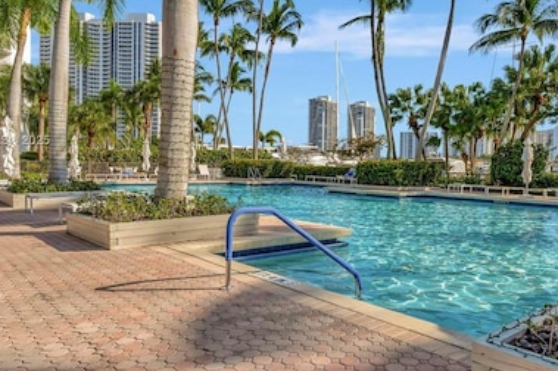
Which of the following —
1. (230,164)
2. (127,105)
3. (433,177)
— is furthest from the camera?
(127,105)

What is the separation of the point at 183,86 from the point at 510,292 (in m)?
6.43

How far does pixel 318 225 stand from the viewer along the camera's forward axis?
9.96 m

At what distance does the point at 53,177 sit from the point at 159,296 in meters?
11.2

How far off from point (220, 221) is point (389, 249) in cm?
346

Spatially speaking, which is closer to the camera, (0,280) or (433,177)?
(0,280)

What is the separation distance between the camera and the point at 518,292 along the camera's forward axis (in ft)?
22.5

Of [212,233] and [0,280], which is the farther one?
[212,233]

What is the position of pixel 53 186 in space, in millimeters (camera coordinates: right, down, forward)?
(-6391, -38, 15090)

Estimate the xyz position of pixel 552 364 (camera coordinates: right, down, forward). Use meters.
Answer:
(1.38, 0.90, 2.44)

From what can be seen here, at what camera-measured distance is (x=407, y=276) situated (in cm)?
792

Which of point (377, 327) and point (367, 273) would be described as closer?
point (377, 327)

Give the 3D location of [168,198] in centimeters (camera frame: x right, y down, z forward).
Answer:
(-198, 20, 940)

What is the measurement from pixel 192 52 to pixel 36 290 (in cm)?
497

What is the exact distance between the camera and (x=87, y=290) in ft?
19.2

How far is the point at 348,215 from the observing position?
1541 cm

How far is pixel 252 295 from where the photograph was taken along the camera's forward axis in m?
5.43

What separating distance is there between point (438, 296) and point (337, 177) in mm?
20465

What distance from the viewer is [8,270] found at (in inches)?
273

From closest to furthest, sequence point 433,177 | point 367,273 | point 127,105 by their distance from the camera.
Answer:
point 367,273 → point 433,177 → point 127,105

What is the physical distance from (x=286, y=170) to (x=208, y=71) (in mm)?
17354

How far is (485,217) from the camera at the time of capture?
572 inches

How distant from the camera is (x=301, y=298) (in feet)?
17.2
